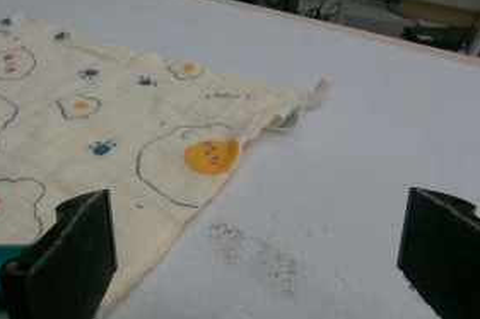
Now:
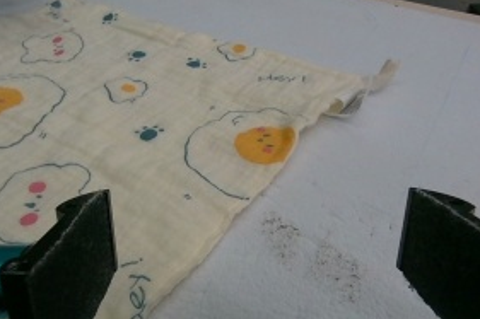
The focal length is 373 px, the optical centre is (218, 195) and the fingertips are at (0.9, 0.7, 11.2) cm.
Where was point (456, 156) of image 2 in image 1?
[381, 164]
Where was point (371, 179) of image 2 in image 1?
[307, 186]
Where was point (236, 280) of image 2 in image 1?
[186, 281]
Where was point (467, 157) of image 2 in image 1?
[389, 165]
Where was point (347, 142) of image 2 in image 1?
[286, 153]
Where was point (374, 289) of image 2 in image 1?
[309, 282]
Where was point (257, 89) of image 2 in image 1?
[204, 106]
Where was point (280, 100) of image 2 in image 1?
[226, 116]
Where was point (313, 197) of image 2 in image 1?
[256, 203]
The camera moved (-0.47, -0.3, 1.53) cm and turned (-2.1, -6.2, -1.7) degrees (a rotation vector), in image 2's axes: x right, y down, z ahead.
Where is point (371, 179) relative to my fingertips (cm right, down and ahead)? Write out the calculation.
Match in image 1: (307, 186)
Lens distortion: small
Without the rotation = (307, 186) rotated by (2.1, 6.2, 1.7) degrees = (352, 175)
Disparity in x = 352 - 371 = -19 px
Pixels from centre = 352 - 218 = 134 px
Depth = (focal length * move right - pixels from centre * move ahead) / disparity = (373 * (-0.47) - 134 * 1.53) / (-19) = (-175.31 - 205.02) / (-19) = -380.33 / (-19) = 20.0 cm
Right of the camera = (x - centre x) * depth / focal length = (371 - 218) * 20.0 / 373 = 8.2 cm
Down from the camera = (y - centre y) * depth / focal length = (179 - 195) * 20.0 / 373 = -0.9 cm
Offset = (right, down, depth) - fingertips = (8.2, -0.9, 20.0) - (0.9, 0.7, 11.2) = (7.3, -1.6, 8.8) cm
Between the fingers? no
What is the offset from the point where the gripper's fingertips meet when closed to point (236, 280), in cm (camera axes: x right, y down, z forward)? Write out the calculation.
Match in image 1: (186, 281)
Lens distortion: small
Without the rotation = (186, 281) rotated by (2.1, 6.2, 1.7) degrees = (224, 266)
Disparity in y = 266 - 280 = -14 px
Pixels from centre = 266 - 195 = 71 px
Depth = (focal length * move down - pixels from centre * move ahead) / disparity = (373 * (-0.3) - 71 * 1.53) / (-14) = (-111.9 - 108.63) / (-14) = -220.53 / (-14) = 15.8 cm
Right of the camera = (x - centre x) * depth / focal length = (236 - 218) * 15.8 / 373 = 0.8 cm
Down from the camera = (y - centre y) * depth / focal length = (280 - 195) * 15.8 / 373 = 3.6 cm
Offset = (right, down, depth) - fingertips = (0.8, 3.6, 15.8) - (0.9, 0.7, 11.2) = (-0.1, 2.9, 4.6) cm
Between the fingers? no
